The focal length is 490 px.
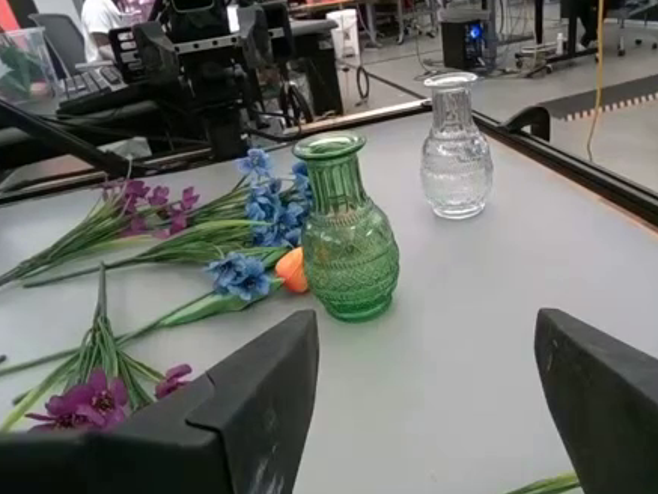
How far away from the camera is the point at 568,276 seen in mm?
369

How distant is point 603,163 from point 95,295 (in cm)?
293.0

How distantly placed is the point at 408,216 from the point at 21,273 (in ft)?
1.330

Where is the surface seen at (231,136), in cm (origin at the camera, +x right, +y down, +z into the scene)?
(-14.0, -16.1, 73.2)

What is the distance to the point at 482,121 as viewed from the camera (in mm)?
717

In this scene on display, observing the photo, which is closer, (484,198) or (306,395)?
(306,395)

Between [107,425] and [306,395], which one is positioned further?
[107,425]

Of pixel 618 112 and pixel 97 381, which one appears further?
pixel 618 112

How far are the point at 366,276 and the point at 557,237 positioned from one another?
19.6 cm

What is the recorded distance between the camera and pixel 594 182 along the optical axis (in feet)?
1.595

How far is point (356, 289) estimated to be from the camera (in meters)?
0.348

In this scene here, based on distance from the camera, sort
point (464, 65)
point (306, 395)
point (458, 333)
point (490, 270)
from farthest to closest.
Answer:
point (464, 65) > point (490, 270) > point (458, 333) > point (306, 395)

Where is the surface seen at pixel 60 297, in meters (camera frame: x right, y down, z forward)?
(-0.249, 0.047, 0.486)

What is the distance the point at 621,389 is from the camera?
2.70 inches

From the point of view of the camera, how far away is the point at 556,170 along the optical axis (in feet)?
1.794

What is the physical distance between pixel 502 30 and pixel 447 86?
526.6 centimetres

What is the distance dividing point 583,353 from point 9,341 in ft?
1.561

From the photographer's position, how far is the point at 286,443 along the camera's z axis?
0.270 ft

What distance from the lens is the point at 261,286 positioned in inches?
15.49

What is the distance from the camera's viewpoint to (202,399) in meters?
0.067

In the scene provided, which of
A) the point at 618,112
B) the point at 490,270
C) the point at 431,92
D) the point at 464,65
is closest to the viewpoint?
the point at 490,270

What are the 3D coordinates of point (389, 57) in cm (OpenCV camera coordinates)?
(62.1, -192.4, 493.3)

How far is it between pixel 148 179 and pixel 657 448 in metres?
0.753
